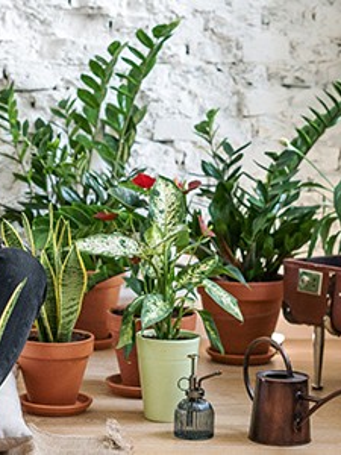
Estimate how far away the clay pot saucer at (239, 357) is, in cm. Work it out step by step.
Endpoints: (205, 354), (276, 354)
Actual span ≈ 22.6 cm
Span in pixels = 276 - 205 = 71 px
Focal length ≈ 1360 px
Distance = focal length · actual span / span in pixels = 1360 · 22.6 / 71 = 432.9 cm
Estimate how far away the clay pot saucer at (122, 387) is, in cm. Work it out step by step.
Endpoints: (106, 377), (141, 397)
Actual span ≈ 11.5 cm
Span in pixels = √((141 - 106)² + (397 - 377)²) = 40 px
Distance = focal length · actual span / span in pixels = 1360 · 11.5 / 40 = 391.0 cm
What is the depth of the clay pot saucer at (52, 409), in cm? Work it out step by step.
Endpoints: (20, 403), (92, 402)
Actual span ≈ 19.4 cm
Span in pixels = √((92 - 20)² + (403 - 402)²) = 72 px
Distance = focal length · actual span / span in pixels = 1360 · 19.4 / 72 = 366.4 cm
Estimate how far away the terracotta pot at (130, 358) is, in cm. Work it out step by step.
Endpoints: (109, 325), (196, 325)
Actual span ≈ 25.3 cm
Span in pixels = 196 - 109 = 87 px
Distance = focal length · actual span / span in pixels = 1360 · 25.3 / 87 = 395.5 cm
